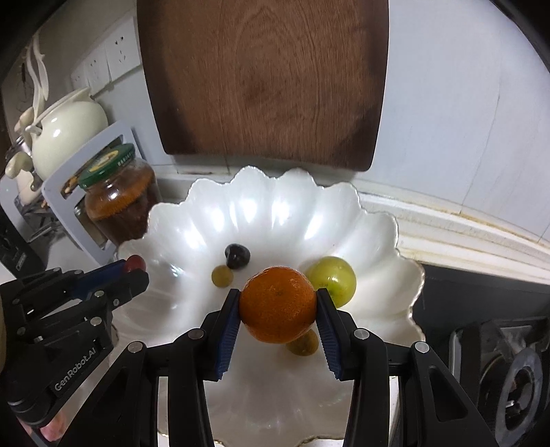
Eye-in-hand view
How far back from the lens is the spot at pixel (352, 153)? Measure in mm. 185 mm
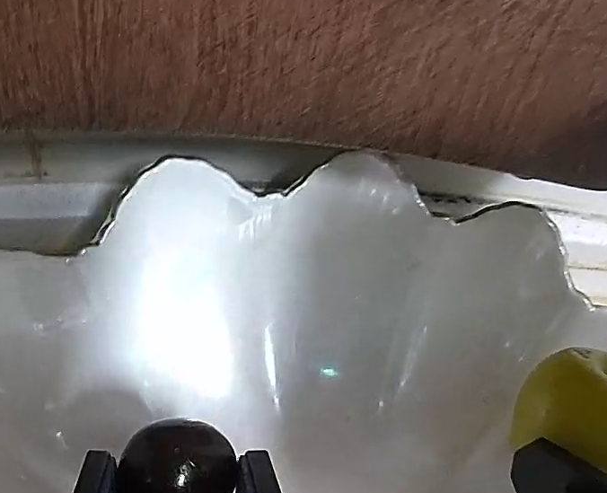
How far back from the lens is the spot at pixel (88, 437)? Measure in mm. 142 mm
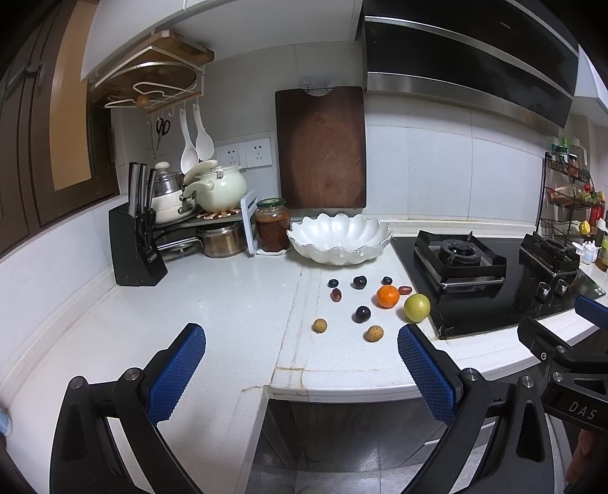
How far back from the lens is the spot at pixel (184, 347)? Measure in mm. 87 mm
